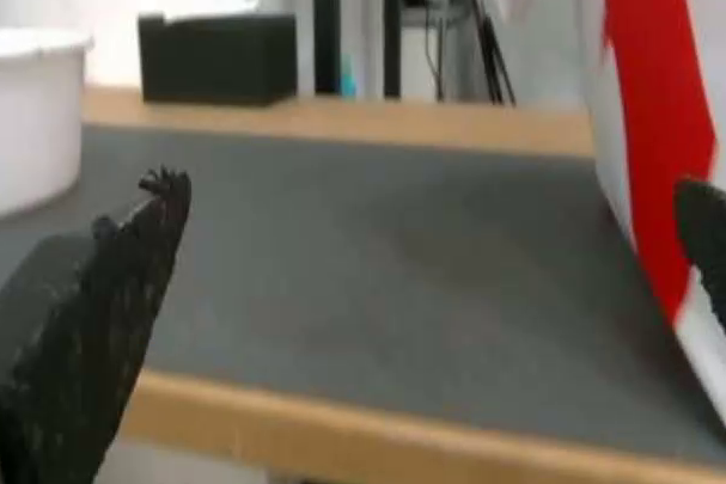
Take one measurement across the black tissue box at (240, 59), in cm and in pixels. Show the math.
Physical size ≈ 22.3 cm
Opposite edges: (142, 62), (296, 58)
Size in pixels = √((296 − 142)² + (62 − 58)²) = 154 px
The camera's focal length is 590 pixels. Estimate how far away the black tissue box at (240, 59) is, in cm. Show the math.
Depth = focal length × physical size ÷ size in pixels = 590 × 22.3 ÷ 154 = 85.4 cm
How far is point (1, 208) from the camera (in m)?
0.421
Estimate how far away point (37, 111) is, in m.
0.421
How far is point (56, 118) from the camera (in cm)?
44.0
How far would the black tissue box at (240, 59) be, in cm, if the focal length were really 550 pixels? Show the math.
Depth = focal length × physical size ÷ size in pixels = 550 × 22.3 ÷ 154 = 79.6 cm
